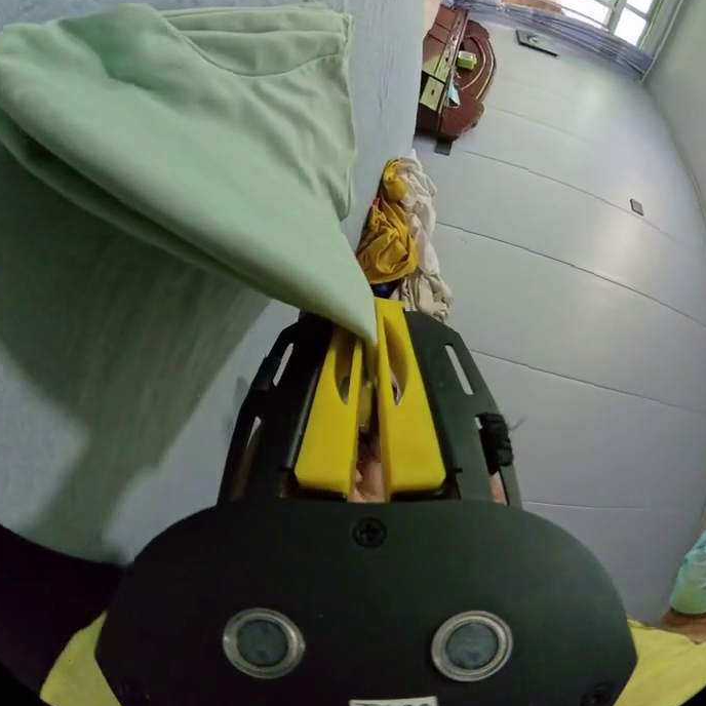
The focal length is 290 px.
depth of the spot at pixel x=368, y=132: 18.7 inches.
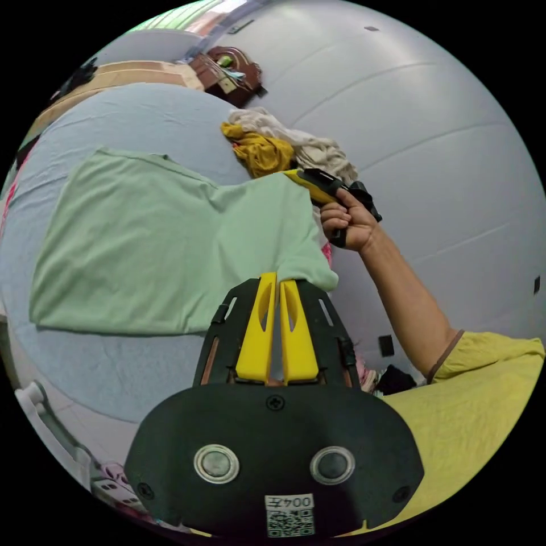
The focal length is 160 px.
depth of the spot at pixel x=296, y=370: 2.4 inches.
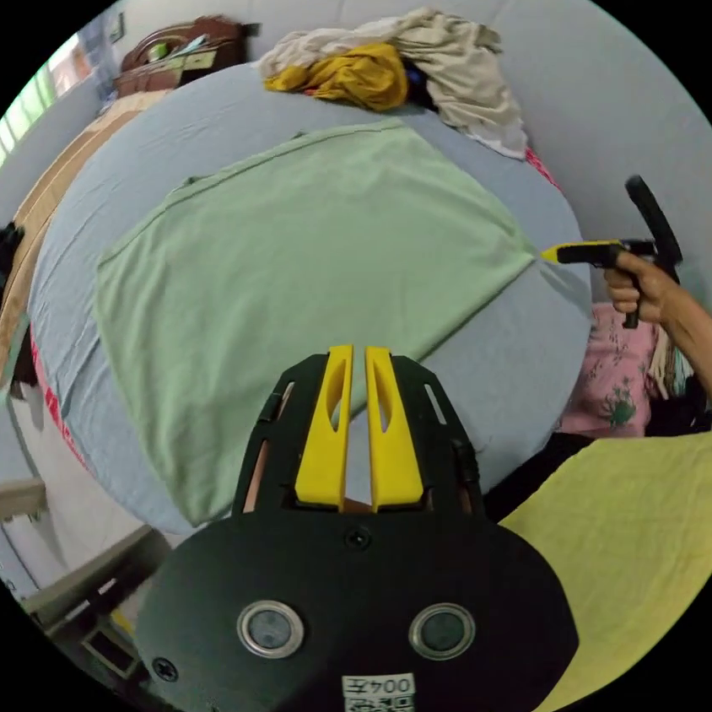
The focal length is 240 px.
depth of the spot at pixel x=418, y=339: 10.4 inches.
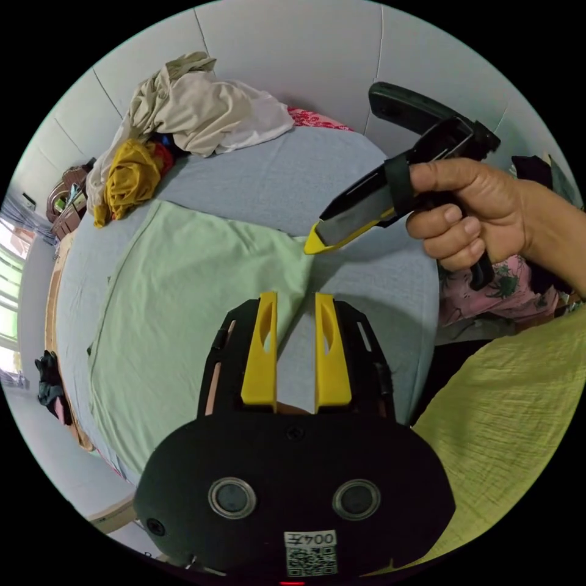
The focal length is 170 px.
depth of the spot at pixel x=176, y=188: 12.1 inches.
